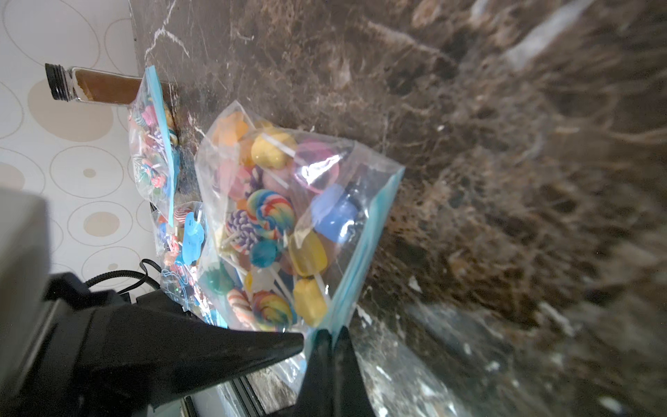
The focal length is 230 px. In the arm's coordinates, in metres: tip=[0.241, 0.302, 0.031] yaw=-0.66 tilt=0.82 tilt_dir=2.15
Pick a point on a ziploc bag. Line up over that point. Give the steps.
Ziploc bag: pixel (154, 139)
Spot straight below the gripper: (366, 315)
Offset right in the picture ≈ -0.298 m
Offset up in the picture ≈ 0.080 m
Picture right, in the arm's axes = (cos(yaw), sin(yaw)) = (cos(-0.66), sin(-0.66)) = (0.790, -0.613)
Picture up, in the arm's axes = (-sin(yaw), cos(yaw)) = (0.613, 0.790)
Move = offset right × picture right + offset up × picture up = -0.298 × (0.790, -0.613) + 0.080 × (0.613, 0.790) = (-0.186, 0.246) m
New position = tip + move = (0.241, 0.302) + (-0.186, 0.246) = (0.055, 0.548) m
Length of the move = √((-0.186)² + 0.246²) = 0.308 m
Lined up before the move (within 0.02 m)? 0.308 ≥ 0.02, so no
